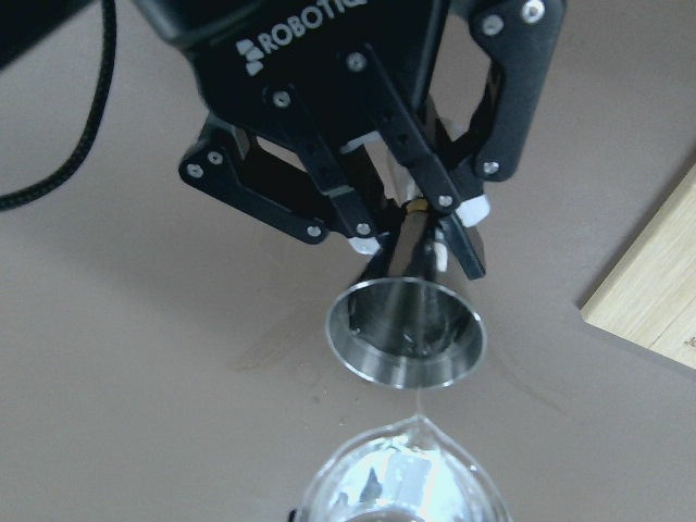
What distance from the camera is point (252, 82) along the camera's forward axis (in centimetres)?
14.3

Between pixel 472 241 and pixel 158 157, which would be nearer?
pixel 472 241

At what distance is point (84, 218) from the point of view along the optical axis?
1.649ft

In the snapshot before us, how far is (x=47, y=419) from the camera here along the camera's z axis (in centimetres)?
66.8

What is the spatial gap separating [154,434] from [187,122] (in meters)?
0.418

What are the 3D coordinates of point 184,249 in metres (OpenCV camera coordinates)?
(-0.164, -0.010, 0.501)

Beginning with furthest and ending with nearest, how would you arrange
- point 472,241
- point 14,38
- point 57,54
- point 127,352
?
1. point 127,352
2. point 57,54
3. point 472,241
4. point 14,38

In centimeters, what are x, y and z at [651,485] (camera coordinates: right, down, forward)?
(32.9, 24.6, 54.5)

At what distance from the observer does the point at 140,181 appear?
1.547 ft

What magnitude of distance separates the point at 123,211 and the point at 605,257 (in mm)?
446

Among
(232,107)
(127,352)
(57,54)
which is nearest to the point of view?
(232,107)

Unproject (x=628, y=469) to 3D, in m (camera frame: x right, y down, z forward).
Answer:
(0.300, 0.226, 0.539)

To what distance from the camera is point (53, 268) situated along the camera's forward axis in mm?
540

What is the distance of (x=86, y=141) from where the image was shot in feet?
0.617

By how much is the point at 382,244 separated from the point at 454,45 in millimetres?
253

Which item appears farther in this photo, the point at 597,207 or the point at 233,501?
the point at 233,501

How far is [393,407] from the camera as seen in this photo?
1.819 feet

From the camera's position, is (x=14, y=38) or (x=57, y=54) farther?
(x=57, y=54)

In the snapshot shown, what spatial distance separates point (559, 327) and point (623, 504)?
0.846ft

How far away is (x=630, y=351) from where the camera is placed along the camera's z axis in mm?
470

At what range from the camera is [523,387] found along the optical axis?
511 mm

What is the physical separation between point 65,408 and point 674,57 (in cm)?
74.7

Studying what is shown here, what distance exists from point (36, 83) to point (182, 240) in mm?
185
